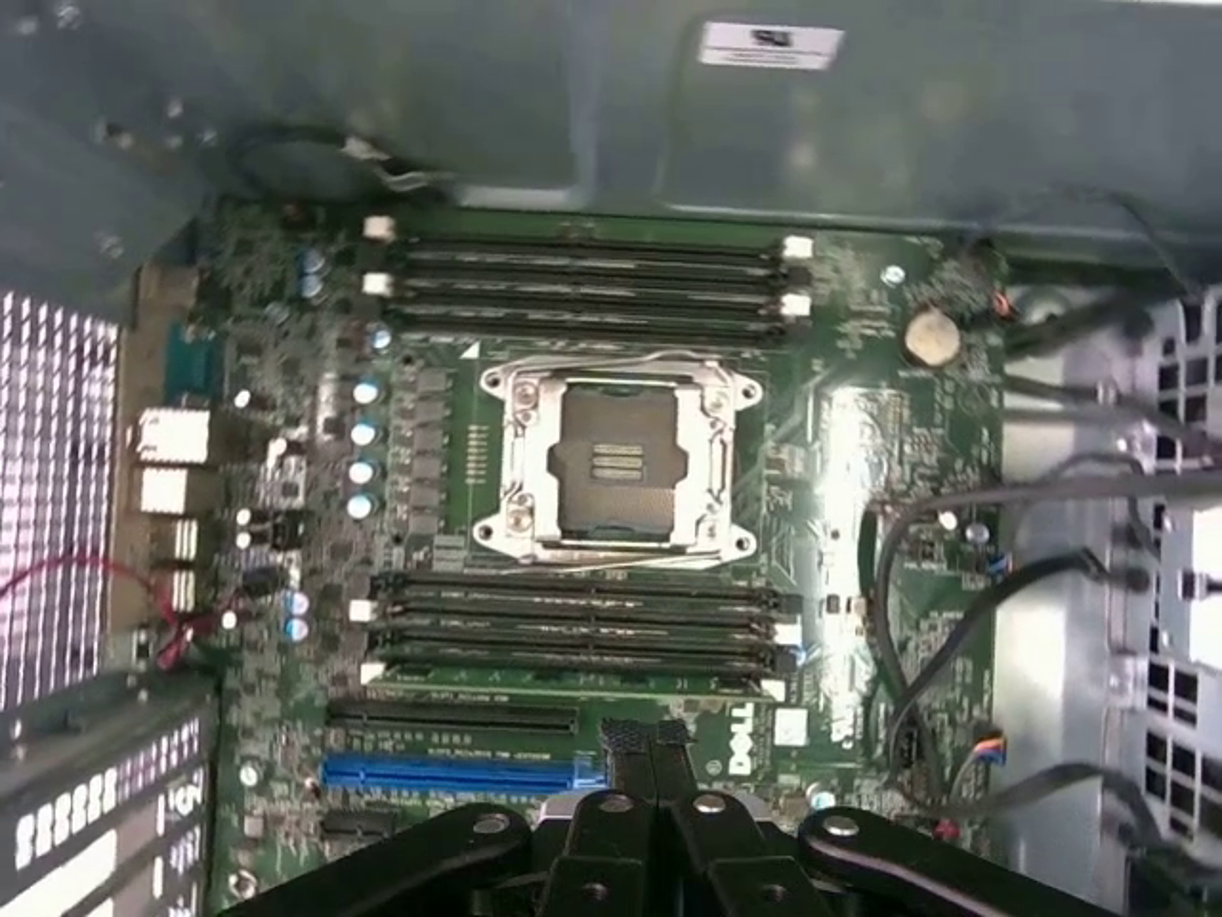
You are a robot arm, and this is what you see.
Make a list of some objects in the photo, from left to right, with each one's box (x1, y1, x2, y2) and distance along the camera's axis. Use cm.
- red wire: [0, 554, 185, 669], 24.5 cm
- green motherboard: [181, 203, 1004, 911], 27.7 cm
- black cable: [225, 124, 433, 203], 26.1 cm
- black RAM slot: [319, 808, 407, 842], 27.2 cm
- blue PCIe slot: [321, 753, 605, 795], 26.9 cm
- black RAM slot: [327, 699, 579, 736], 26.9 cm
- black RAM slot: [369, 644, 792, 680], 27.6 cm
- black RAM slot: [372, 571, 802, 613], 27.3 cm
- black RAM slot: [374, 617, 773, 655], 27.7 cm
- black RAM slot: [382, 594, 773, 630], 27.7 cm
- black RAM slot: [384, 302, 790, 352], 27.7 cm
- black RAM slot: [391, 237, 781, 277], 28.0 cm
- silver CPU socket: [474, 352, 762, 569], 27.9 cm
- black cable: [884, 548, 1106, 779], 29.0 cm
- black cable: [926, 762, 1161, 842], 28.5 cm
- black cable: [960, 185, 1205, 300], 25.4 cm
- black cable: [1002, 374, 1222, 458], 27.5 cm
- black cable: [1008, 451, 1161, 558], 27.5 cm

